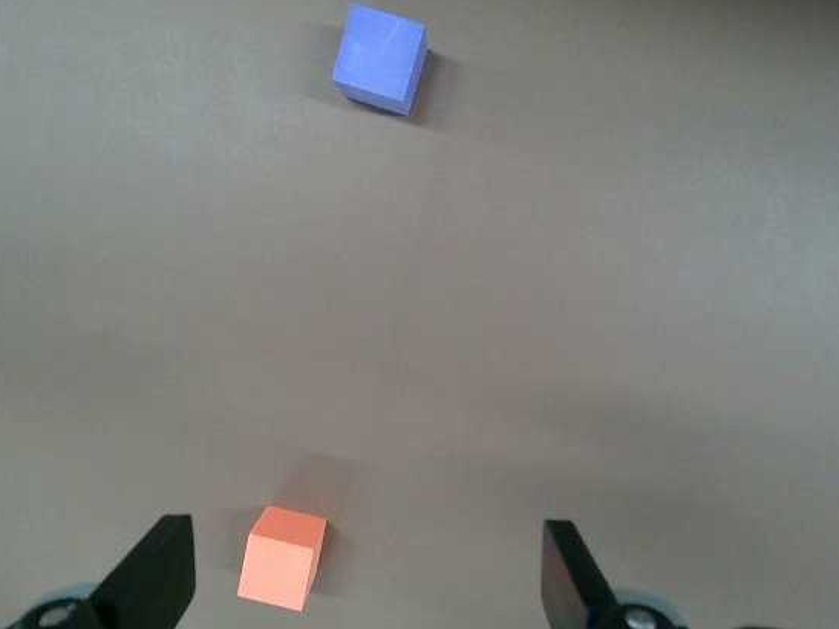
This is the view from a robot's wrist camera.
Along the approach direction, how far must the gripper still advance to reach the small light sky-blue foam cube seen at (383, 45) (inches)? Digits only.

12.7

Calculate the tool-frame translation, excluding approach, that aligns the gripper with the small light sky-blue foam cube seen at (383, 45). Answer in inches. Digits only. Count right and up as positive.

[-0.3, 9.2]

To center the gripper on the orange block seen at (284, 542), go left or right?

left

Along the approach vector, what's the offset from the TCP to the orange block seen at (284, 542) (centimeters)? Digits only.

34.8

